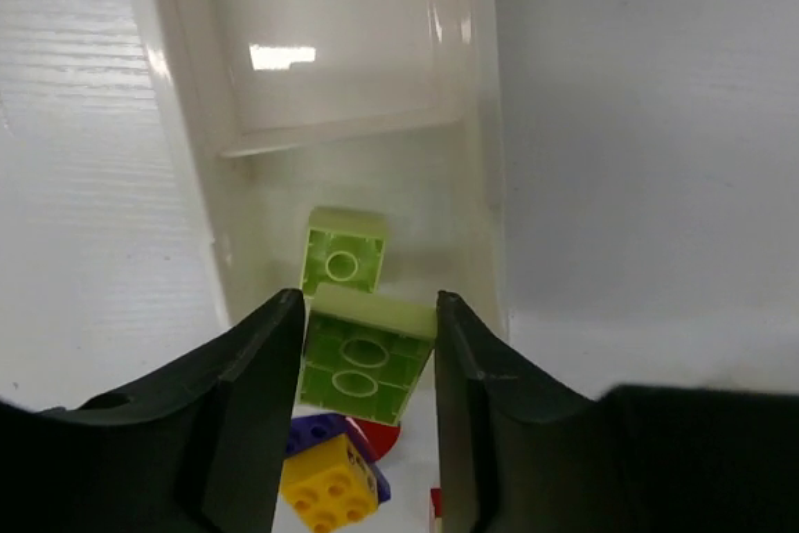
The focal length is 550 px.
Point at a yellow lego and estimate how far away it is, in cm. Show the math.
Position in the image: (330, 486)
Endpoints: (290, 505), (369, 469)
Size in pixels = √((369 - 290)² + (505 - 469)²) = 87 px
Actual size ≈ 3.7 cm
Depth = focal length × actual size / size in pixels = 550 × 3.7 / 87 = 23.4 cm
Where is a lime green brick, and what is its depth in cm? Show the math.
Position in the image: (345, 238)
Endpoints: (306, 249), (383, 260)
Size in pixels = √((383 - 306)² + (260 - 249)²) = 78 px
Actual size ≈ 3.2 cm
Depth = focal length × actual size / size in pixels = 550 × 3.2 / 78 = 22.6 cm
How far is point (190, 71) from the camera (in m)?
0.171
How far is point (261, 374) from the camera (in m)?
0.099
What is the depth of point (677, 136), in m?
0.232
